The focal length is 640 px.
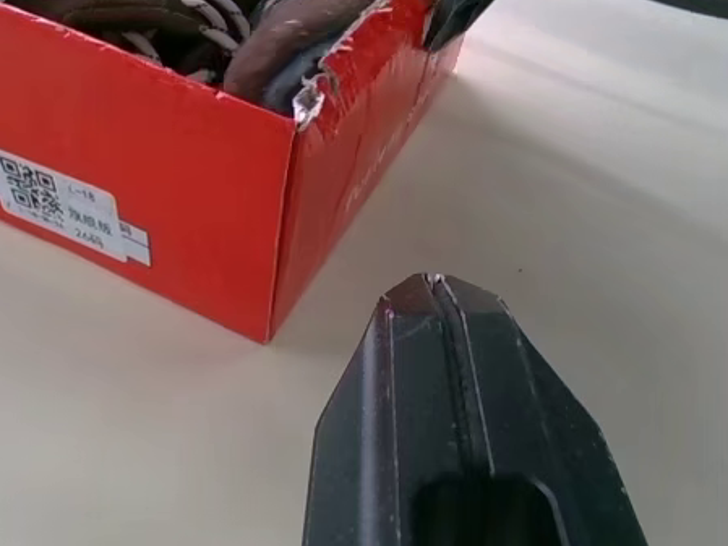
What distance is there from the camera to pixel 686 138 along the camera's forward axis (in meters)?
0.30

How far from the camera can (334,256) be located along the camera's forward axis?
8.57 inches

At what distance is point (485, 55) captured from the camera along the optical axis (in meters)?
0.32

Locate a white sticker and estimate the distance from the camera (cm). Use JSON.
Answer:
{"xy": [62, 201], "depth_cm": 19.0}

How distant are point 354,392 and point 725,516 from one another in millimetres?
163

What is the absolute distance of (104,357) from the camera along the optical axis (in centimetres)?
17.9

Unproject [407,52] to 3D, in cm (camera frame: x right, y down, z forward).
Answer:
(1.4, -7.0, 20.1)

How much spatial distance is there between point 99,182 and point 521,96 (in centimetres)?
20.4

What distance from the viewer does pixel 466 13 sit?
0.695 ft

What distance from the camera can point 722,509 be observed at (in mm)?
181

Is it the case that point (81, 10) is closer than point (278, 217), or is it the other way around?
point (278, 217)

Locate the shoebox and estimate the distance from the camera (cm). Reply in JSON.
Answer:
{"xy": [153, 167], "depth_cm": 16.5}

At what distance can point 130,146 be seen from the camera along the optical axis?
16.3 cm

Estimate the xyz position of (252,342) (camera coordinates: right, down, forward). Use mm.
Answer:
(-33, 20, 188)

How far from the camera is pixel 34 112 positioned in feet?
0.56

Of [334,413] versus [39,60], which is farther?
[39,60]

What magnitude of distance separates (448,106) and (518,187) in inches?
2.20

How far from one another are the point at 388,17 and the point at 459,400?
14.7cm

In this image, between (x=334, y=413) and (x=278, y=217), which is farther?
(x=278, y=217)
